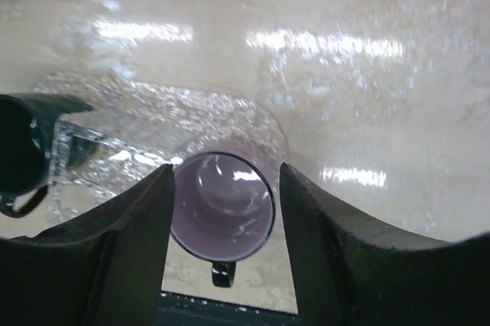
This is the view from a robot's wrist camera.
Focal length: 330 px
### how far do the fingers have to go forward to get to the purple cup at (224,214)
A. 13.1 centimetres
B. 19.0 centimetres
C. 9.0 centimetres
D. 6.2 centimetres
D.

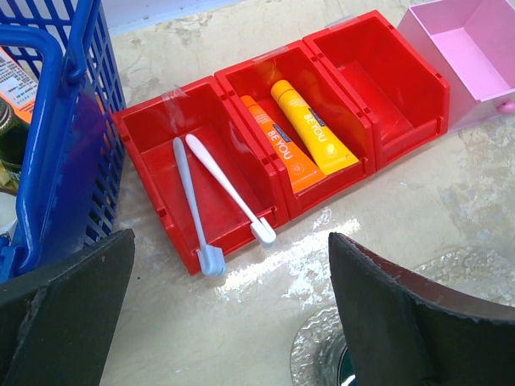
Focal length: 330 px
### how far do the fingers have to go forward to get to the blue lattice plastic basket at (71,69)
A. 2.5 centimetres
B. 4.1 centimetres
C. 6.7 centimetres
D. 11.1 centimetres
D.

